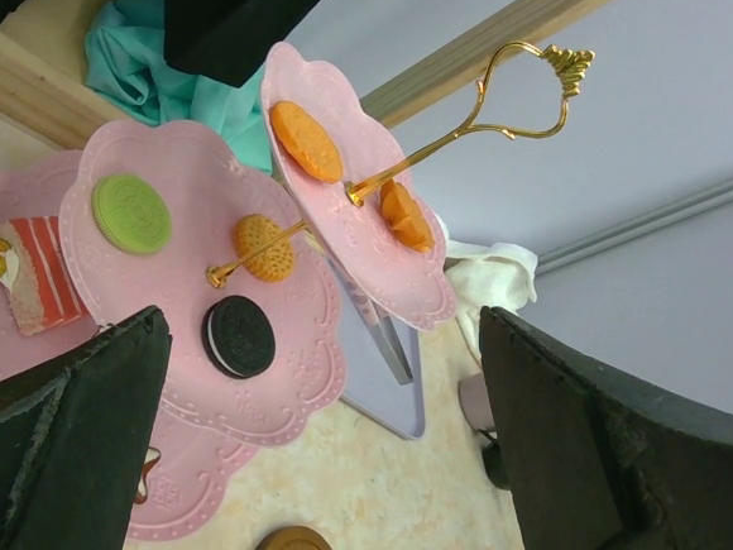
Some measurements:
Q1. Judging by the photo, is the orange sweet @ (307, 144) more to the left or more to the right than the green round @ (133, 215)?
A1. right

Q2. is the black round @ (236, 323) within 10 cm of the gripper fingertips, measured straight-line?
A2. no

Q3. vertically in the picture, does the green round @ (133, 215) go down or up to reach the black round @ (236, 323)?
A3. down

